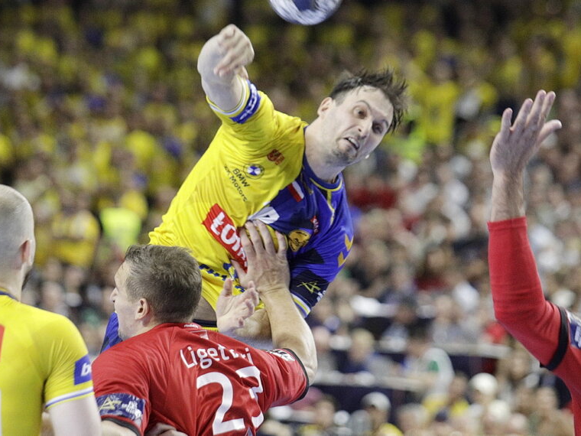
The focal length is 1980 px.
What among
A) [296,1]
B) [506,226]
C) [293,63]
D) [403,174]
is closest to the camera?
[506,226]

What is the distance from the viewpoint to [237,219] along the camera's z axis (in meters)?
12.2

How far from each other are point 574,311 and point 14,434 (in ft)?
62.4

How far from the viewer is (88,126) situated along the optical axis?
113 feet

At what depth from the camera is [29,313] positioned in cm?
788

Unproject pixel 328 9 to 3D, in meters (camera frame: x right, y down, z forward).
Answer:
(0.23, -1.29, 12.26)

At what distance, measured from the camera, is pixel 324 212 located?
12529 mm

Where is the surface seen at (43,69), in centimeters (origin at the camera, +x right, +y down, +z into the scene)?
(-448, -269, 3600)

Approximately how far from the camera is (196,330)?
366 inches

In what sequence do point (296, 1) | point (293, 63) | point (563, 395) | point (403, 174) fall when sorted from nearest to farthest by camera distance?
point (296, 1), point (563, 395), point (403, 174), point (293, 63)

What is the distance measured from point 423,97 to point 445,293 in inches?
361

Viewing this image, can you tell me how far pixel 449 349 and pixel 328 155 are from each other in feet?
45.6

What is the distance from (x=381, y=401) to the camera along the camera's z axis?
22.4 metres

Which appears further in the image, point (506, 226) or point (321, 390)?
point (321, 390)

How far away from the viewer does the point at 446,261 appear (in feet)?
96.9

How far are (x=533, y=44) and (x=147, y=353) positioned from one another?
30.6 m

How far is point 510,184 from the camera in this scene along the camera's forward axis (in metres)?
7.81

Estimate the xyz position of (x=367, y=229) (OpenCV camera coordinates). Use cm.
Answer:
(119, 17, 3052)

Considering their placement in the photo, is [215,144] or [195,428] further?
[215,144]

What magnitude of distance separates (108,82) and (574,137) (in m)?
8.89

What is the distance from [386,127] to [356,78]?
0.39 meters

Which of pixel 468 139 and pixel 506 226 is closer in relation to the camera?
pixel 506 226

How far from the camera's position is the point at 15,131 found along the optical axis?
109ft
